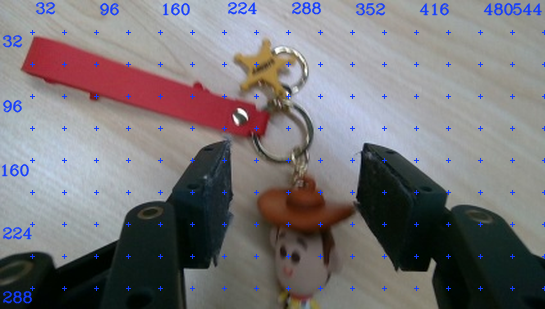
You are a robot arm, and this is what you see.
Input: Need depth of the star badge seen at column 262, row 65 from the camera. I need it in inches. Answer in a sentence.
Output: It's about 5.5 in away.
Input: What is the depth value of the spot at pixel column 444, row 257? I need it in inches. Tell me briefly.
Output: About 2.7 in from the camera.
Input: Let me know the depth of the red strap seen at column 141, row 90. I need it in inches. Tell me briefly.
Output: 5.0 in.
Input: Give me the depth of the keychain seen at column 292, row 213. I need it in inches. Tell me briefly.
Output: 4.7 in from the camera.
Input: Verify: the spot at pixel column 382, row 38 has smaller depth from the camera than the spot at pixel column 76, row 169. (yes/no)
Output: no
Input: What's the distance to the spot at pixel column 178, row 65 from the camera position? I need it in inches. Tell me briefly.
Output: Estimated at 5.4 in.
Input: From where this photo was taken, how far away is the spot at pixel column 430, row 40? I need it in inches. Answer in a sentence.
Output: It's 6.2 in away.
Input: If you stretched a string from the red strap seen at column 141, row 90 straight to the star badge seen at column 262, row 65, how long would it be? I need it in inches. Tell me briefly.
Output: 2.3 in or so.
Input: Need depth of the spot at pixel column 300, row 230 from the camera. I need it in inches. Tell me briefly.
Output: Looks like 4.7 in.
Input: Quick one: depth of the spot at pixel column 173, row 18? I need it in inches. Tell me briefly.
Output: Around 5.5 in.
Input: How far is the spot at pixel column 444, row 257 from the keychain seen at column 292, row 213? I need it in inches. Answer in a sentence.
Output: It's about 2.4 in.
